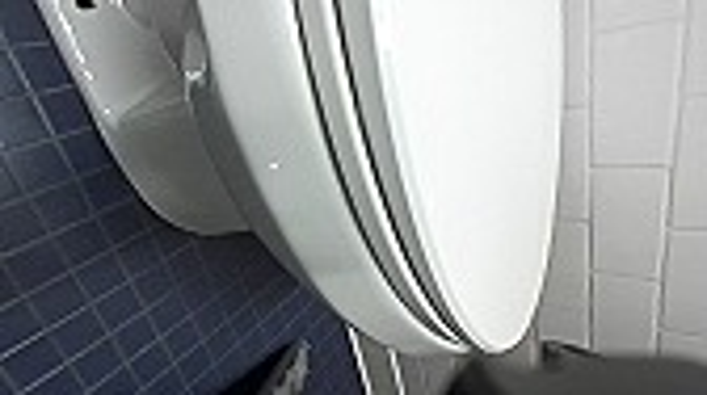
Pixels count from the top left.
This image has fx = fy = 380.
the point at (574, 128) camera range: 46.9 cm
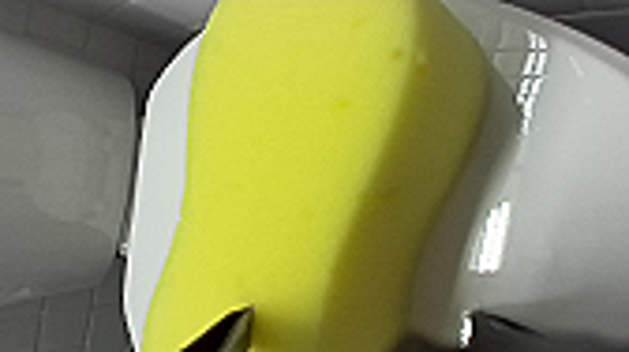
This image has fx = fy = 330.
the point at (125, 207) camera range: 48.0 cm
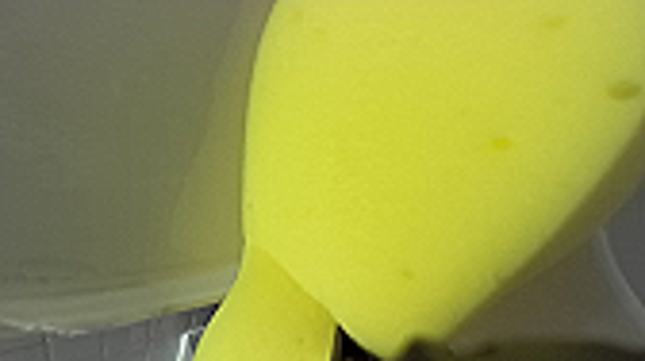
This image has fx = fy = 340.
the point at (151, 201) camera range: 16.8 cm
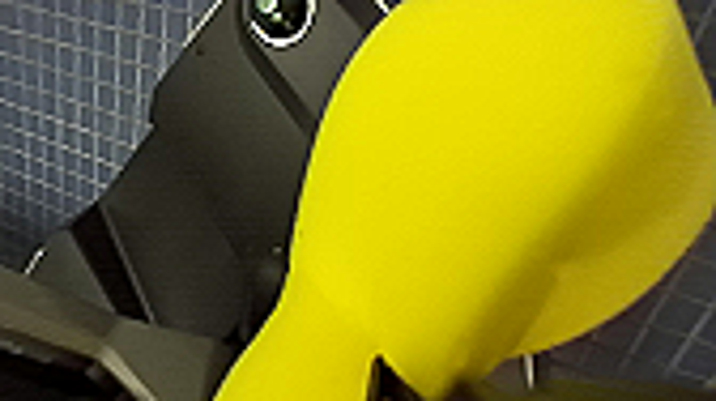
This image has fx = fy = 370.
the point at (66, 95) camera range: 73.1 cm
